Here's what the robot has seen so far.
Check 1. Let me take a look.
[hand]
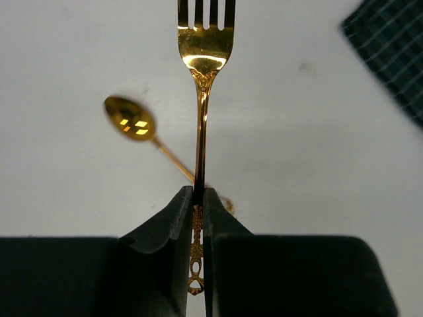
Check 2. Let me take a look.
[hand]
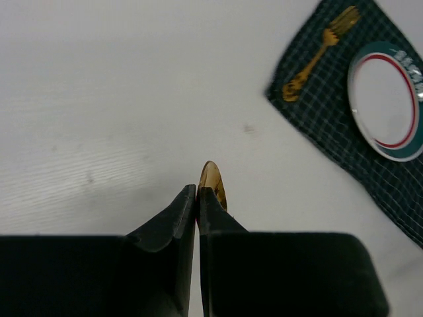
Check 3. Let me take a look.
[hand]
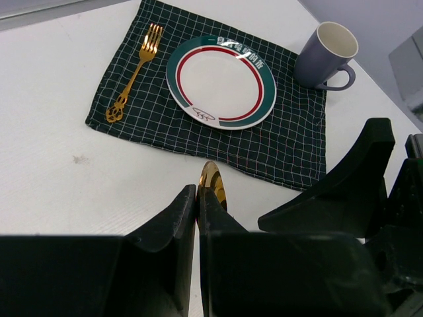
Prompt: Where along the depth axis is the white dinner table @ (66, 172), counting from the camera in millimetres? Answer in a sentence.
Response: The white dinner table @ (66, 172) sits about 352 mm away.

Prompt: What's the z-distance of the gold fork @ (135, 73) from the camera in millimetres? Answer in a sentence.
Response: The depth is 433 mm.

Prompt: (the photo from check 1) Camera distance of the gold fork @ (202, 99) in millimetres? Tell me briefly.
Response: Roughly 134 mm from the viewpoint.

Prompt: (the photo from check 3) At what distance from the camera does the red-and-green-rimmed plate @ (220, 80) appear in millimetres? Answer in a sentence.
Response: That's 467 mm.

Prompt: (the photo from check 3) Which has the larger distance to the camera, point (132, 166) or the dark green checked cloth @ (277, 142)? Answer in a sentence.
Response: That's the dark green checked cloth @ (277, 142).

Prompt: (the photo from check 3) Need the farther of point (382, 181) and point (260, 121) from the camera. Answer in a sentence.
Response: The more distant is point (260, 121).

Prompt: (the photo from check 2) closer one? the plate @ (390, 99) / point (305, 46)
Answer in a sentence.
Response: Point (305, 46) is nearer.

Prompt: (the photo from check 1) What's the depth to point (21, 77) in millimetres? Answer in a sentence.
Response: I'd say 317 mm.

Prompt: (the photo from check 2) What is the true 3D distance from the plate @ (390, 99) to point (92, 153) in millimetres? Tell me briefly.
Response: roughly 471 mm

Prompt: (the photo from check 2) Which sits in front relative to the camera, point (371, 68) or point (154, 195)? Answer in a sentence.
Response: That would be point (154, 195).

